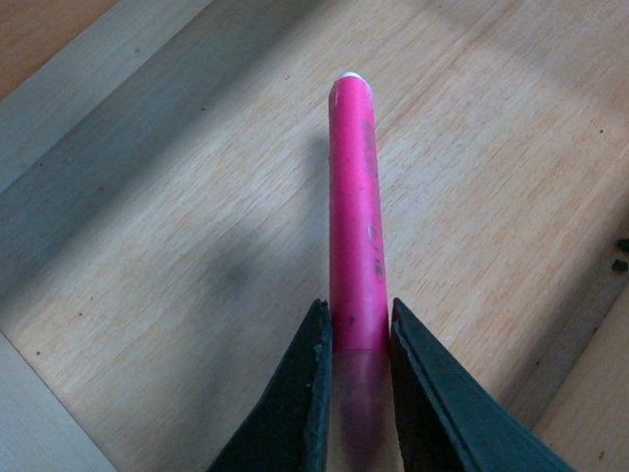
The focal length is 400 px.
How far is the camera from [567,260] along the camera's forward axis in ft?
0.546

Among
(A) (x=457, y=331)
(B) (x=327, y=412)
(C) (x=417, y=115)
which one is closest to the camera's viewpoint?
(B) (x=327, y=412)

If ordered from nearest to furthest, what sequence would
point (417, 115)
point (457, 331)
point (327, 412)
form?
point (327, 412) < point (457, 331) < point (417, 115)

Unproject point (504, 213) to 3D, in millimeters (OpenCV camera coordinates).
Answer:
(84, -10, 175)

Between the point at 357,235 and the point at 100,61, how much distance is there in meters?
0.183

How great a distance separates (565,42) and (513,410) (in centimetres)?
18.1

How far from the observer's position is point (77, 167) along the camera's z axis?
7.79 inches

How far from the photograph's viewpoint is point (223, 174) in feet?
0.625

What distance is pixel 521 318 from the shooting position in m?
0.160

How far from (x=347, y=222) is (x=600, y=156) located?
0.144 metres

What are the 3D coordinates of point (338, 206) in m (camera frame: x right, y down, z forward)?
(0.007, -0.009, 0.115)

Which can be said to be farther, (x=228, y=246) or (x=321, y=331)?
(x=228, y=246)

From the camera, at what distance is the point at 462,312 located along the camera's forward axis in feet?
0.530

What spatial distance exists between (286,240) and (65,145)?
128 mm

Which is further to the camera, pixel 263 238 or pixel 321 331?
pixel 263 238

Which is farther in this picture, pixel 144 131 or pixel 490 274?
pixel 144 131

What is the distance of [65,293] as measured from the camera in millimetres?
175

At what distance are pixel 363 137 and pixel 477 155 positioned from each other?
8.4 cm

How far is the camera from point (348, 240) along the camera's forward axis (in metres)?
0.107

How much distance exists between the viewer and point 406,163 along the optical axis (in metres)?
0.186

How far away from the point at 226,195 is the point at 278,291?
5.3 cm

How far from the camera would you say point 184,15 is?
0.224 meters

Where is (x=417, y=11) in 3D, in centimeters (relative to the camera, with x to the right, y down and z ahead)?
(5.6, -12.2, 21.7)
